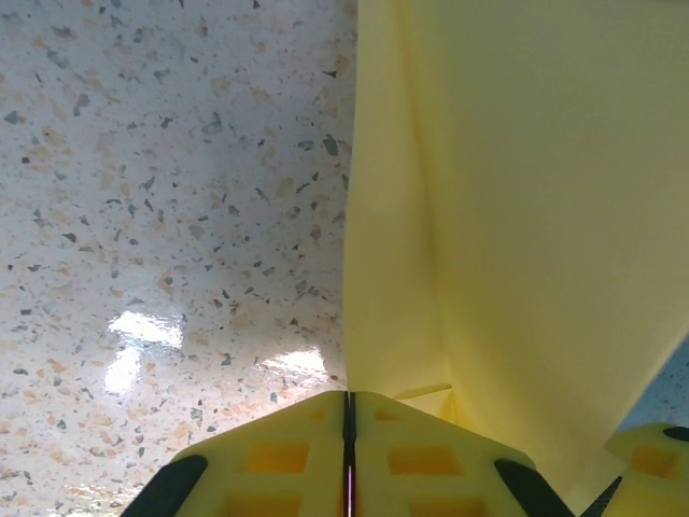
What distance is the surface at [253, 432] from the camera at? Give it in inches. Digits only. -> 3
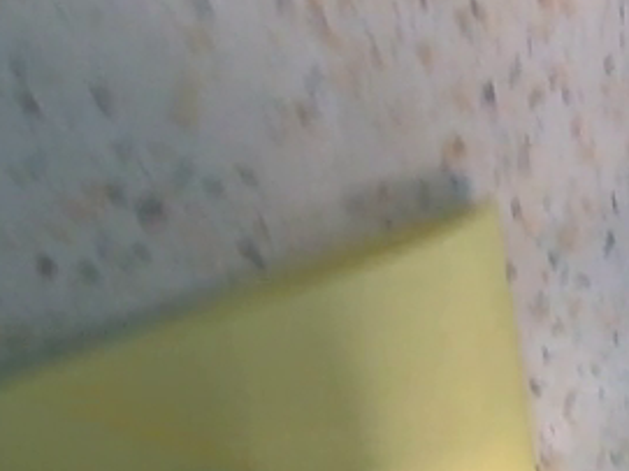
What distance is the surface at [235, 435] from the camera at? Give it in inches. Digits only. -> 4
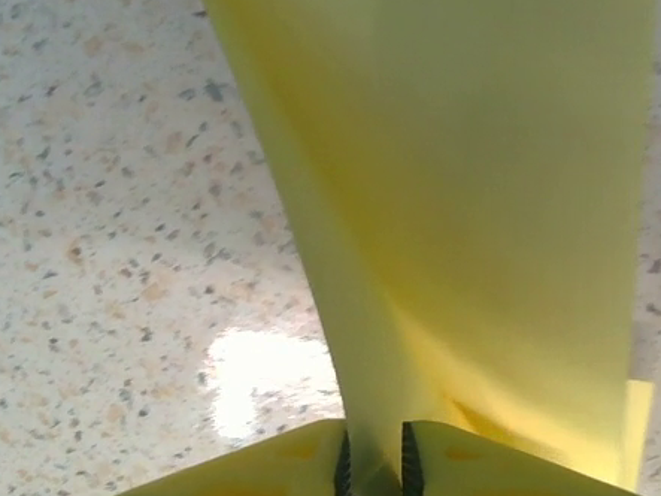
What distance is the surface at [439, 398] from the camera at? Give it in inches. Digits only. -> 5
